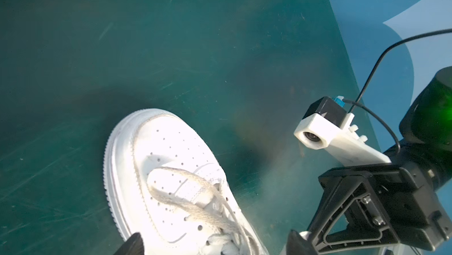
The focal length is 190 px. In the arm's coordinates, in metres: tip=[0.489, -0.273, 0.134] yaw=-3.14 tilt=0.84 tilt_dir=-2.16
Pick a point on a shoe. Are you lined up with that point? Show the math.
Shoe: at (171, 200)
Going straight down, the gripper lands at: (165, 206)
Offset right in the picture ≈ 0.004 m
Offset up in the picture ≈ 0.005 m
Picture right, in the arm's axes = (cos(yaw), sin(yaw)) = (cos(-3.14), sin(-3.14)) = (-1.000, -0.002)
Picture up, in the arm's axes = (-sin(yaw), cos(yaw)) = (0.002, -1.000)
Move = offset right * picture right + offset up * picture up = 0.004 * (-1.000, -0.002) + 0.005 * (0.002, -1.000) = (-0.004, -0.005) m
Goal = tip + move = (0.489, -0.273) + (-0.004, -0.005) = (0.485, -0.278) m
Length of the move = sqrt((-0.004)^2 + (-0.005)^2) = 0.006 m
Lined up (within 0.02 m)? 0.006 < 0.02, so yes
